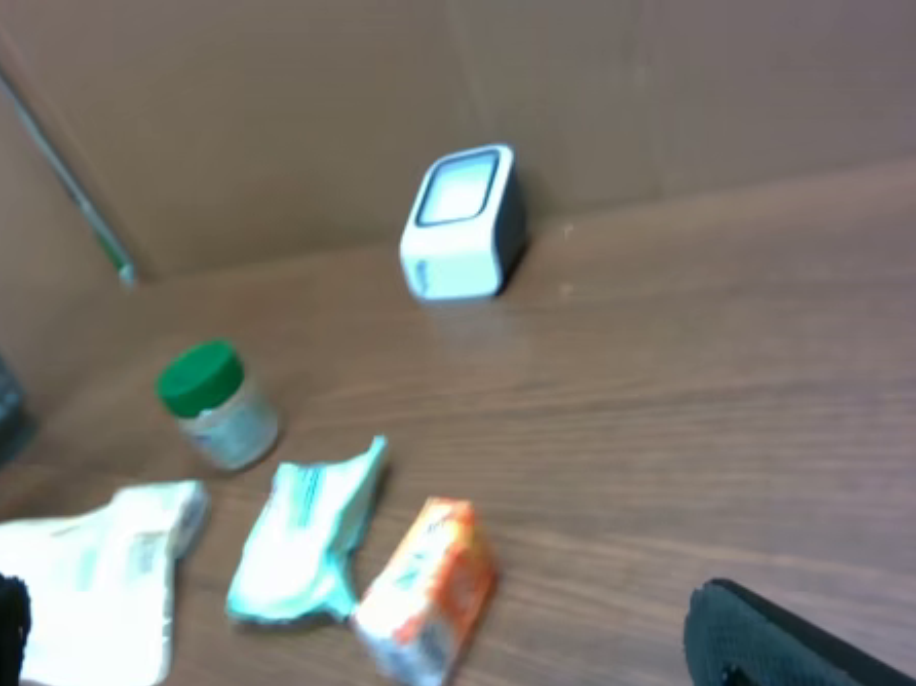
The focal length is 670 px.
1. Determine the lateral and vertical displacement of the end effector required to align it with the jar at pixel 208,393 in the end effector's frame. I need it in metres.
Move the gripper 0.117 metres left and 0.142 metres down.
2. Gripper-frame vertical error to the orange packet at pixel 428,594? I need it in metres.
Move 0.142 metres down.
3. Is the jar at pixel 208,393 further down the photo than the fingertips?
No.
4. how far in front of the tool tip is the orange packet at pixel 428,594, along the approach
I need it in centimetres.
15.4 centimetres from the fingertips.
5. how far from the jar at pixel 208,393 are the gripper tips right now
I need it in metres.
My estimate: 0.395 metres.
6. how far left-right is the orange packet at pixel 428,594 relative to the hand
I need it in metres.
0.025 metres right or so.
